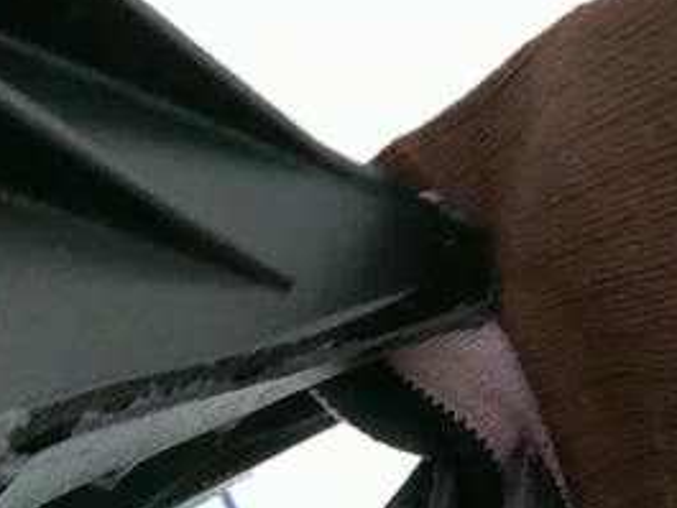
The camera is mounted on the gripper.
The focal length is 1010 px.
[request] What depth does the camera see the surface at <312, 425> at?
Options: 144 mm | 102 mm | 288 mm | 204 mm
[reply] 144 mm
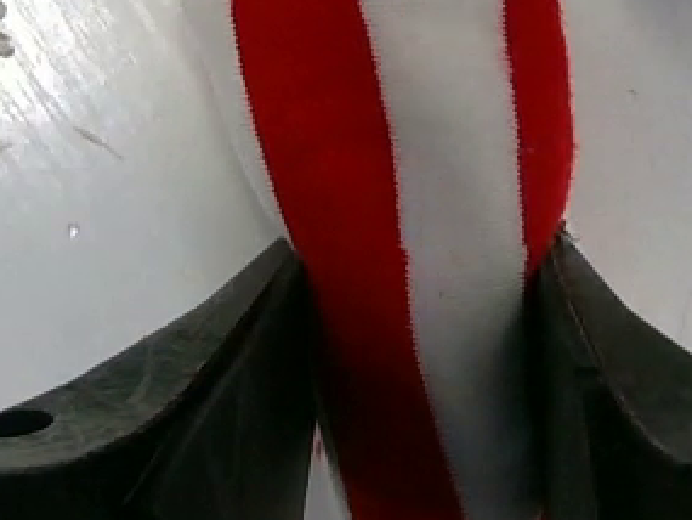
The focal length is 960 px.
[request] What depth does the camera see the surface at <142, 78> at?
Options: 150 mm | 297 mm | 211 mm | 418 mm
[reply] 150 mm
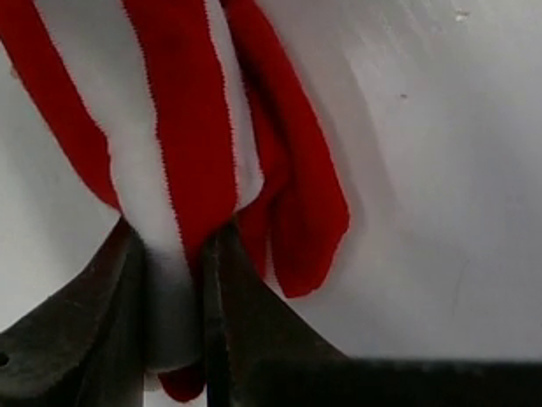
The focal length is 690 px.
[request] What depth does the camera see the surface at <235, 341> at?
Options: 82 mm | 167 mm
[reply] 82 mm
